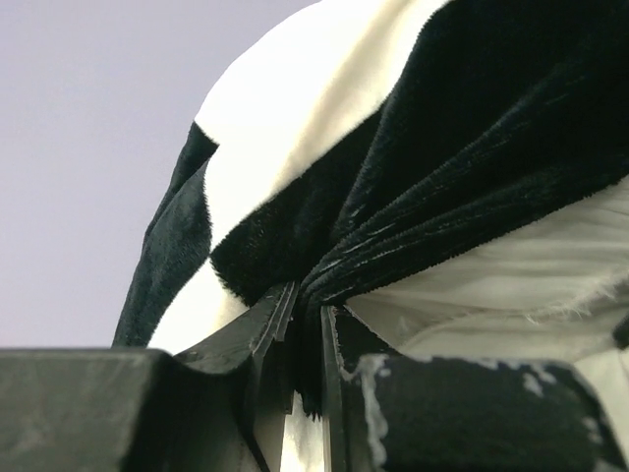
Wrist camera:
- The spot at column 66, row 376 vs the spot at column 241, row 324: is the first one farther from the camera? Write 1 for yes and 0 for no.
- 0
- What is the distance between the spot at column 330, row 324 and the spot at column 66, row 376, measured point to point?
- About 2.6 in.
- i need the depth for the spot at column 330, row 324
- About 3.6 in.
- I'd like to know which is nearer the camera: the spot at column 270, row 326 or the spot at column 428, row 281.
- The spot at column 270, row 326.
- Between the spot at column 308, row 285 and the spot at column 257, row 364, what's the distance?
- About 2.2 in.
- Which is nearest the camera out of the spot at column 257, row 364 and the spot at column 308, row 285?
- The spot at column 257, row 364.
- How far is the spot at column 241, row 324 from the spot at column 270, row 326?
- About 0.3 in.
